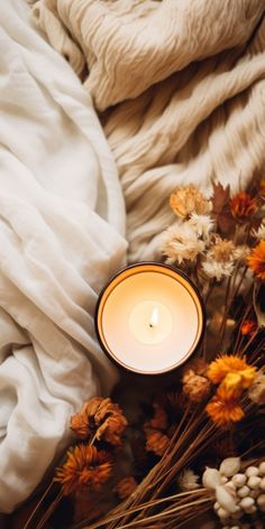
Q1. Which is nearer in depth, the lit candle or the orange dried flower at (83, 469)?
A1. orange dried flower

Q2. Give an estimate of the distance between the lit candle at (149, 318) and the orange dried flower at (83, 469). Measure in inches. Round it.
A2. 5

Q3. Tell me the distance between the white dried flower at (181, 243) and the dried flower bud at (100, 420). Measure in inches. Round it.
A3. 5

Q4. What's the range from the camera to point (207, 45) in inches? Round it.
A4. 24

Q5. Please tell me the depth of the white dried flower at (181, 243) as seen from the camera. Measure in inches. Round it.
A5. 22

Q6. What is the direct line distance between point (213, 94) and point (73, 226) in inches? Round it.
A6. 6

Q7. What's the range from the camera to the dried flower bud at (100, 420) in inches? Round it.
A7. 21

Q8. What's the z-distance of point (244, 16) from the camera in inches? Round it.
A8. 24

